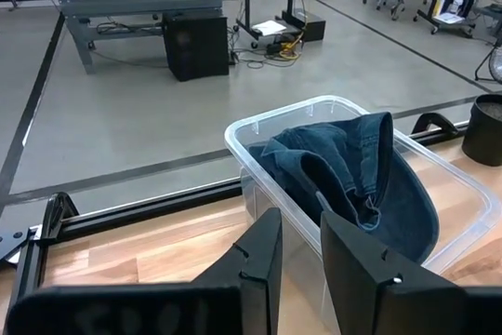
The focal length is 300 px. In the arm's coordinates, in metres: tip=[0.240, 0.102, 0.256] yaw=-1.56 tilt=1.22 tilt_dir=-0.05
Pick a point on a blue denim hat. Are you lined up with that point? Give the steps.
Blue denim hat: pixel (350, 177)
Going straight down, the gripper lands: below the picture
Error right in the picture: about 0.092 m
Error up in the picture: about 0.186 m
Picture right, in the arm's axes = (cos(yaw), sin(yaw)) = (cos(-1.56), sin(-1.56)) = (0.011, -1.000)
Picture up, in the arm's axes = (-sin(yaw), cos(yaw)) = (1.000, 0.011)
Move = error right * picture right + error up * picture up = 0.092 * (0.011, -1.000) + 0.186 * (1.000, 0.011) = (0.187, -0.090) m
New position = tip + move = (0.240, 0.102) + (0.187, -0.090) = (0.427, 0.012) m
Length of the move = sqrt(0.187^2 + (-0.090)^2) = 0.208 m
Lined up (within 0.02 m)? 0.208 >= 0.02, so no
